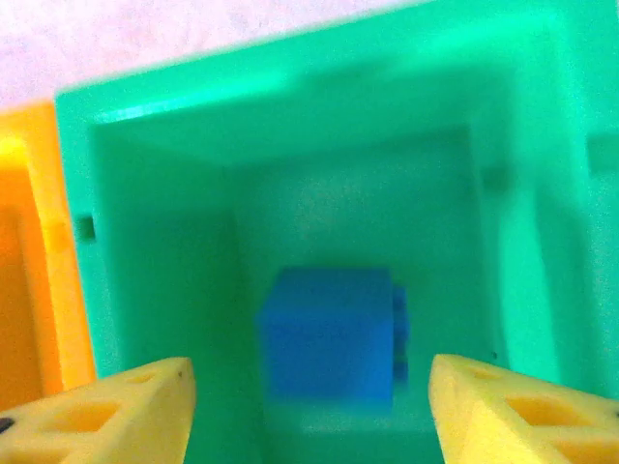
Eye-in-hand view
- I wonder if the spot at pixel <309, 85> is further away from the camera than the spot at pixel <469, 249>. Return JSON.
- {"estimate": false}
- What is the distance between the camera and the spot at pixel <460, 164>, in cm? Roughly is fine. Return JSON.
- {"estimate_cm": 14}
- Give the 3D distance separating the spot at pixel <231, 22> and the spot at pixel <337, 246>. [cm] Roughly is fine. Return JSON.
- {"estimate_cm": 11}
